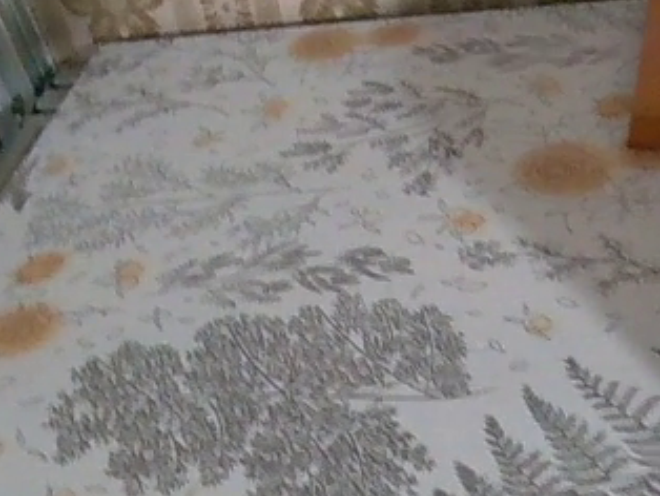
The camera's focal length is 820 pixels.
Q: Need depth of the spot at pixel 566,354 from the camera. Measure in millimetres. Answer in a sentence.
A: I'd estimate 285 mm.
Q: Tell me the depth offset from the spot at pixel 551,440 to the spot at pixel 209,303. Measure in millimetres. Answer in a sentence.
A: My estimate is 78 mm.
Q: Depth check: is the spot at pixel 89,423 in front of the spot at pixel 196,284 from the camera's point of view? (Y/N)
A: Y
